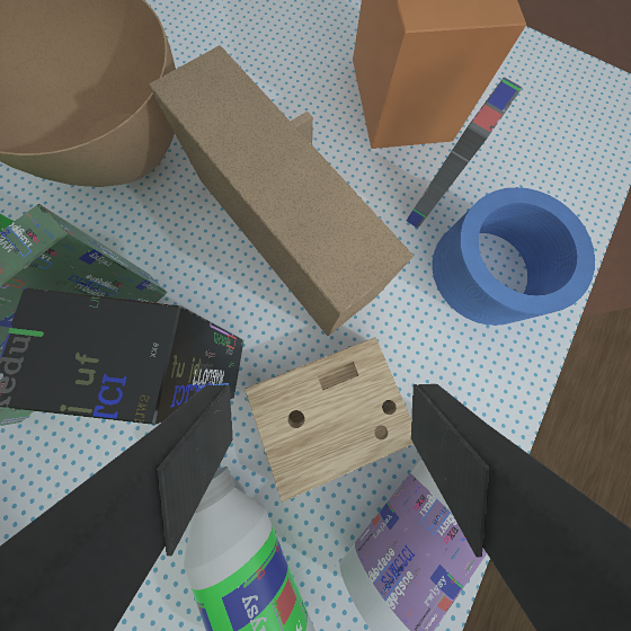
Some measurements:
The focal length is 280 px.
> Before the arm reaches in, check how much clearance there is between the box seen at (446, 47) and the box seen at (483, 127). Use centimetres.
4.9
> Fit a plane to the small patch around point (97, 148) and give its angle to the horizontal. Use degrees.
87
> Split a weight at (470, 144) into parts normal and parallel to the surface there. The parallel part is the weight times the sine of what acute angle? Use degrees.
90
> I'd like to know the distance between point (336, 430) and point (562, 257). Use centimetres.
22.6
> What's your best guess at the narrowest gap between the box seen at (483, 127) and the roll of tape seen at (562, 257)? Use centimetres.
2.3
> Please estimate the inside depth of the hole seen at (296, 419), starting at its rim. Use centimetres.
2.1
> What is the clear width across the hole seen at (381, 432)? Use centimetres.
1.0
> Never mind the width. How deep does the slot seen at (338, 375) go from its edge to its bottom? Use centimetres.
0.6
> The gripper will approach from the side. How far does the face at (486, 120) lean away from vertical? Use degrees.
90
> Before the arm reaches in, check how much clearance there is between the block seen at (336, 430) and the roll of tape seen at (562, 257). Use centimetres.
7.9
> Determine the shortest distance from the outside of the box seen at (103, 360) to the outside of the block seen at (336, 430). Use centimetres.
1.2
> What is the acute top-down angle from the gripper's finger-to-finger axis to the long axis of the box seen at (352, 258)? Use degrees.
52
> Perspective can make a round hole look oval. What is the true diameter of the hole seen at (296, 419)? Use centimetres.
1.2
